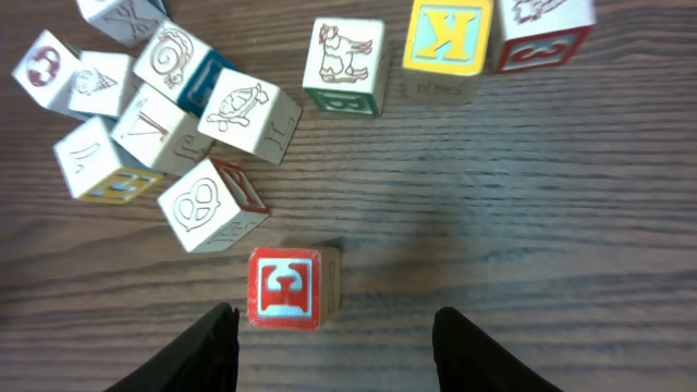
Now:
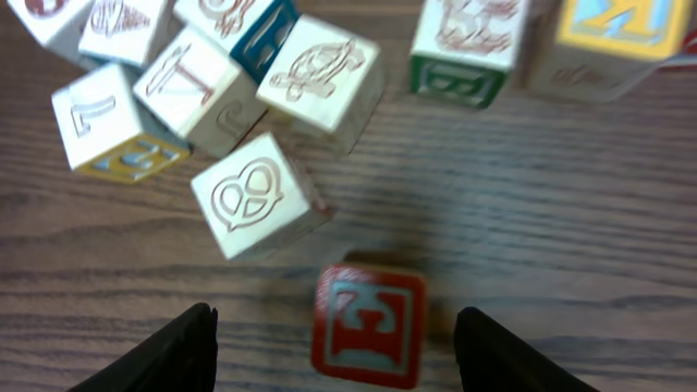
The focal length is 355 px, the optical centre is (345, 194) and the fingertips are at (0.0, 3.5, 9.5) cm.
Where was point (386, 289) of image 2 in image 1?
[295, 260]
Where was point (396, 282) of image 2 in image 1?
[303, 255]
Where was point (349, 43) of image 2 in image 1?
[256, 86]
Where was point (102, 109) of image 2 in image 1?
[90, 153]
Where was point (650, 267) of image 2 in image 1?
[505, 227]
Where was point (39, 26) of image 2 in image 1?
[40, 94]
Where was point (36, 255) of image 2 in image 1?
[59, 266]
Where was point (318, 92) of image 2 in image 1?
[239, 124]
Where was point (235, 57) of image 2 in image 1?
[180, 104]
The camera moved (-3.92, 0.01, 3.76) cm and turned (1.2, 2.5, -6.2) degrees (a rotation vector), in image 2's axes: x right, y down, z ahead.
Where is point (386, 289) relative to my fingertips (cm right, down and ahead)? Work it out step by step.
Match in image 1: (295, 260)
Lens distortion: small
Corrected for the turn = (295, 260) rotated by (-1.2, -2.5, 6.2) degrees = (272, 262)
Disparity in x = 272 − 386 = -114 px
Pixels from centre = 272 − 345 = -73 px
Depth = (focal length × move right − pixels from centre × move ahead) / disparity = (355 × (-3.92) − (-73) × 3.76) / (-114) = (-1391.6 − (-274.48)) / (-114) = -1117.12 / (-114) = 9.8 cm
Right of the camera = (x − centre x) × depth / focal length = (386 − 345) × 9.8 / 355 = 1.1 cm
Down from the camera = (y − centre y) × depth / focal length = (289 − 194) × 9.8 / 355 = 2.6 cm
Offset = (right, down, depth) − fingertips = (1.1, 2.6, 9.8) − (0.0, 3.5, 9.5) = (1.1, -0.9, 0.3) cm
Between the fingers? maybe
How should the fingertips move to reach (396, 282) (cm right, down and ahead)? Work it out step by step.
Match in image 1: (303, 255)
Lens distortion: small
Corrected for the turn = (303, 255) rotated by (-1.2, -2.5, 6.2) degrees = (280, 257)
Disparity in x = 280 − 396 = -116 px
Pixels from centre = 280 − 345 = -65 px
Depth = (focal length × move right − pixels from centre × move ahead) / disparity = (355 × (-3.92) − (-65) × 3.76) / (-116) = (-1391.6 − (-244.4)) / (-116) = -1147.2 / (-116) = 9.9 cm
Right of the camera = (x − centre x) × depth / focal length = (396 − 345) × 9.9 / 355 = 1.4 cm
Down from the camera = (y − centre y) × depth / focal length = (282 − 194) × 9.9 / 355 = 2.5 cm
Offset = (right, down, depth) − fingertips = (1.4, 2.5, 9.9) − (0.0, 3.5, 9.5) = (1.4, -1.0, 0.4) cm
Between the fingers? maybe
